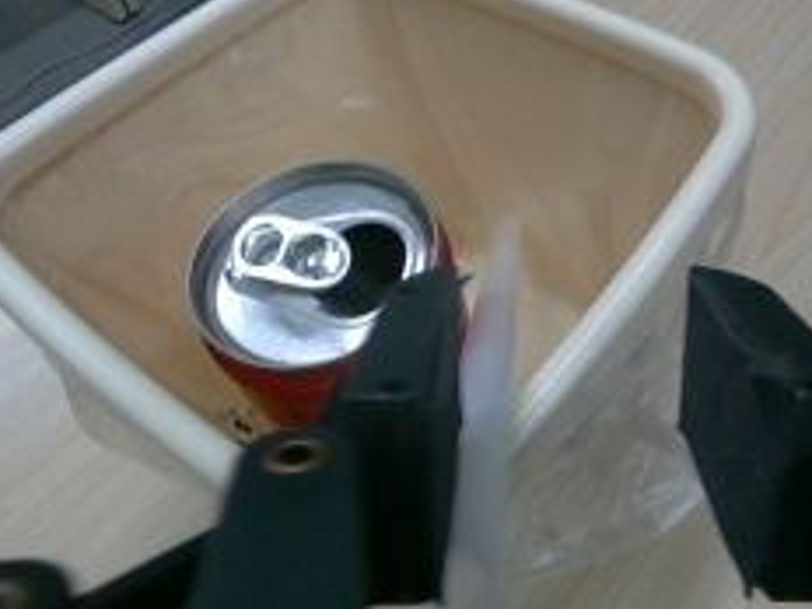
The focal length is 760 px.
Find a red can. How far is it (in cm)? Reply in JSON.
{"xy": [323, 236], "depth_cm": 16.2}
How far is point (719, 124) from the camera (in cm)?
19.2
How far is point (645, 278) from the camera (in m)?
0.16
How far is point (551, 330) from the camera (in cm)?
31.7
